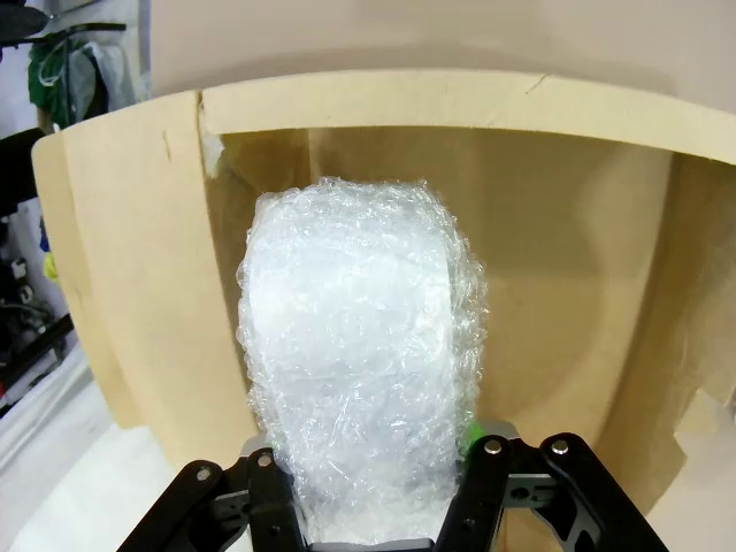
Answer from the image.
The distance between the camera and the spot at (326, 384) comes out to 9.5cm.
Relative to the camera, the spot at (292, 122) sits at a depth of 10.3cm.
The spot at (611, 159) and the spot at (326, 384) sit about 16.0cm from each other.
The distance between the lens and the spot at (258, 98) is 10.3cm.
The distance from the spot at (378, 365) to the spot at (292, 122) is 6.6cm.
In terms of distance to the camera, between the spot at (423, 82) and the spot at (611, 159) the larger belongs to the spot at (611, 159).
The range from the camera to the spot at (378, 365) is 9.3cm.
Looking through the camera, the spot at (424, 120) is about 9.5cm away.
